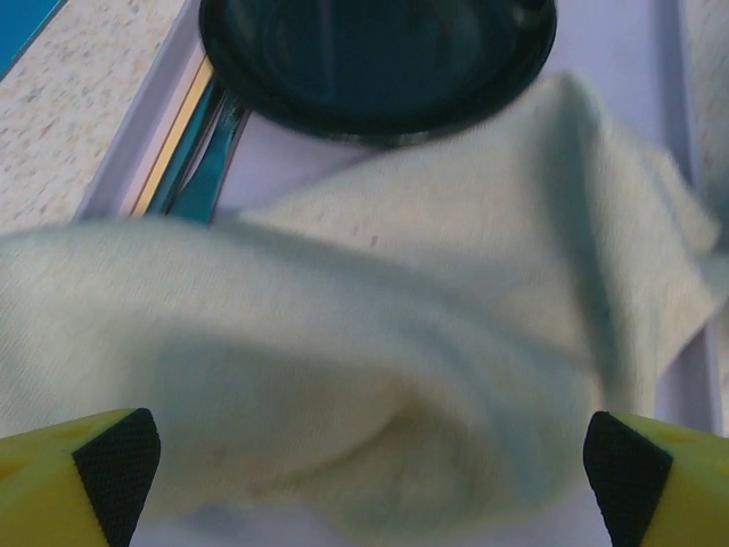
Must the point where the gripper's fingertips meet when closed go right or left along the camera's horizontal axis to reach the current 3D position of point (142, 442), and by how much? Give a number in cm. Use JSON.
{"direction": "left", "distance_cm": 4.6}

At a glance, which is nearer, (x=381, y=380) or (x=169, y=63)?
(x=381, y=380)

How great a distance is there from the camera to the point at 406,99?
0.175m

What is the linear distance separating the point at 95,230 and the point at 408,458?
107 mm

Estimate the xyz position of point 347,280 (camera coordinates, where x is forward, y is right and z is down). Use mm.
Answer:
(116, -4, 2)

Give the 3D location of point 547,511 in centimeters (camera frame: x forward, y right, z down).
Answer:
(12.8, 5.3, 6.9)

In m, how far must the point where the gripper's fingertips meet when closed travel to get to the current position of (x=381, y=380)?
0.013

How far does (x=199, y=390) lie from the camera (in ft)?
0.346

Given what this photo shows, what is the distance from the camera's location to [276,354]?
0.343 ft

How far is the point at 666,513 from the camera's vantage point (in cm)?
6.9

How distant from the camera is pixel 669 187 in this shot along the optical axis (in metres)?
0.135

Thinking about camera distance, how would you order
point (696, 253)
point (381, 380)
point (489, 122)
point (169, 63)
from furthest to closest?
point (169, 63)
point (489, 122)
point (696, 253)
point (381, 380)

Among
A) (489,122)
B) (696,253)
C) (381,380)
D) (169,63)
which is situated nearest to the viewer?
(381,380)

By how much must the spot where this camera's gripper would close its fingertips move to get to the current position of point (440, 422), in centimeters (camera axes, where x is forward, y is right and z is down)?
(1.3, 1.7, 0.1)

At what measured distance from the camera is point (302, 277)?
114 millimetres

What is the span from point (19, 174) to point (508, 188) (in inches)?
7.93

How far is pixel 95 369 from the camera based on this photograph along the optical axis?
0.108 meters

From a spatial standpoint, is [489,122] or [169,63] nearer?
[489,122]

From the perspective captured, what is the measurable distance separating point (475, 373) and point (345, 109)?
0.114 metres

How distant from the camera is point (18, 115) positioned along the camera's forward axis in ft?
0.668

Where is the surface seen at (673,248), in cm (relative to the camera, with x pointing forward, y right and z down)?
(12.0, 8.4, -0.7)

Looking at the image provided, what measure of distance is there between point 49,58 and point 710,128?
304 millimetres

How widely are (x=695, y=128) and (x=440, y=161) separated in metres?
0.115

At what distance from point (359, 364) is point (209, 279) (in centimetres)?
4.4

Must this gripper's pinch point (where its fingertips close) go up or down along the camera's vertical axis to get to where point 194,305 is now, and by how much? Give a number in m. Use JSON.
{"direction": "up", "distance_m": 0.026}

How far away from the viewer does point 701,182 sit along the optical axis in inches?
6.73

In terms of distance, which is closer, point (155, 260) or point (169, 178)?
point (155, 260)
